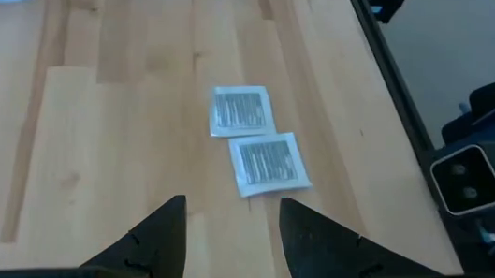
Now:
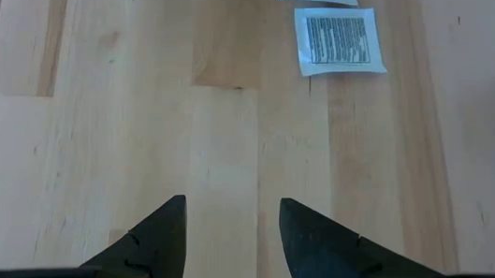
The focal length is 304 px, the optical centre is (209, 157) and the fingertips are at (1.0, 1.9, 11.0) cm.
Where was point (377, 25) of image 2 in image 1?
[298, 145]
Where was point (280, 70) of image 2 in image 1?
[222, 194]
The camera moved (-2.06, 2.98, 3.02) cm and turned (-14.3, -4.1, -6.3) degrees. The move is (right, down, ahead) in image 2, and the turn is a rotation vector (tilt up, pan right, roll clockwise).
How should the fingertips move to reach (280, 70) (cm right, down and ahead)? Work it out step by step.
Match in image 1: (222, 194)
Lens distortion: small
With the camera's turn undone = (222, 194) rotated by (14.3, 4.1, 6.3) degrees = (244, 120)
Disparity in y = 120 − 70 = 50 px
Pixels from centre = 120 − 157 = -37 px
Depth = (focal length × move down − pixels from centre × move ahead) ÷ disparity = (304 × 2.98 − (-37) × 3.02) ÷ 50 = (905.92 − (-111.74)) ÷ 50 = 1017.66 ÷ 50 = 20.4 cm
Right of the camera = (x − centre x) × depth ÷ focal length = (280 − 209) × 20.4 ÷ 304 = 4.8 cm
Down from the camera = (y − centre y) × depth ÷ focal length = (70 − 157) × 20.4 ÷ 304 = -5.8 cm
From the fingertips = (right, down, depth) − fingertips = (4.8, -5.8, 20.4) − (1.0, 1.9, 11.0) = (3.8, -7.7, 9.4) cm
Between the fingers? no
